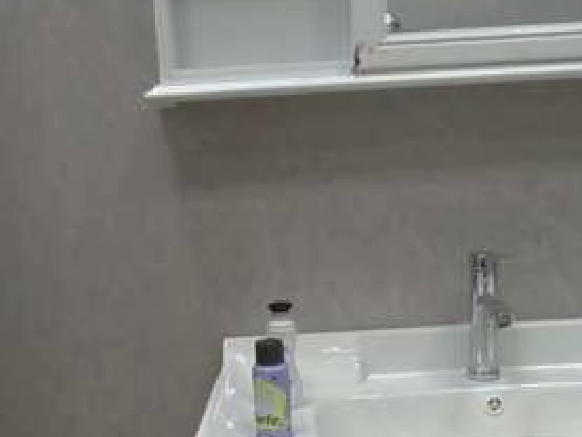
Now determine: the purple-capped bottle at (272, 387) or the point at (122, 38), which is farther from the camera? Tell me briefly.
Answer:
My answer is the point at (122, 38).
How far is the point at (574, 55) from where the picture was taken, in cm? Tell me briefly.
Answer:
Its depth is about 116 cm.
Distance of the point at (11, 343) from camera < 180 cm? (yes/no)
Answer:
yes
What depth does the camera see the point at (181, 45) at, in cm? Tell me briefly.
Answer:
I'd say 127 cm.
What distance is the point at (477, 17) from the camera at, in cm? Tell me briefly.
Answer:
I'd say 118 cm.
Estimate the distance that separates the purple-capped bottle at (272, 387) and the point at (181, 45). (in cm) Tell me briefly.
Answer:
Around 57 cm.
